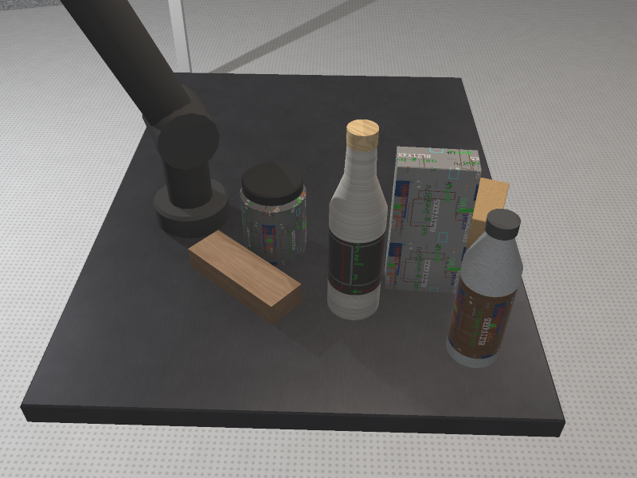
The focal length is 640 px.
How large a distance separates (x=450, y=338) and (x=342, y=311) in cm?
12.2

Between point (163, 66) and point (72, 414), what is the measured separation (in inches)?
14.85

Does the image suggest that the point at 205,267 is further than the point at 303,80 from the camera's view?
No

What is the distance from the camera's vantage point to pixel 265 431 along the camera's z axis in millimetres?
1538

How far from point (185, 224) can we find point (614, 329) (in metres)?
1.423

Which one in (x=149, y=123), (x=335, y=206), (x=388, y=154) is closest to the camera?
(x=335, y=206)

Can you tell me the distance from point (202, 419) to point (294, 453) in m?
0.914

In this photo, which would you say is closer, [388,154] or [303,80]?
[388,154]

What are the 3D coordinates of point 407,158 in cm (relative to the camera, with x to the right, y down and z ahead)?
(9.1, -8.2, 65.6)

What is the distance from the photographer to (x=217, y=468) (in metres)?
1.464

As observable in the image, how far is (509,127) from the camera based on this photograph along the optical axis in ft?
8.593

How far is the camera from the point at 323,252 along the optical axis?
0.809m

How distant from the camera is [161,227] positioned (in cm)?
83.5

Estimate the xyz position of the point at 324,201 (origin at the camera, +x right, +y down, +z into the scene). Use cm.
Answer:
(0.8, -5.3, 89.0)

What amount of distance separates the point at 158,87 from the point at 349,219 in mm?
262

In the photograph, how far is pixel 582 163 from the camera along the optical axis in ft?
7.933

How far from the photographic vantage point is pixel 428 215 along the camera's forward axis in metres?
0.682

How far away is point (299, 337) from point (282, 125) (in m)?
0.452

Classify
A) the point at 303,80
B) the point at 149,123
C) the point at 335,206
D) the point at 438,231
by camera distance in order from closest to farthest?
1. the point at 335,206
2. the point at 438,231
3. the point at 149,123
4. the point at 303,80

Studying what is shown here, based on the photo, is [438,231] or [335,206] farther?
[438,231]

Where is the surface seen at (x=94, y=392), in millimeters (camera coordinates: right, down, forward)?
(-226, 155, 646)

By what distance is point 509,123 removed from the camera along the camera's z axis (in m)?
2.643

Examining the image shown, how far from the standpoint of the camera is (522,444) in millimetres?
1514
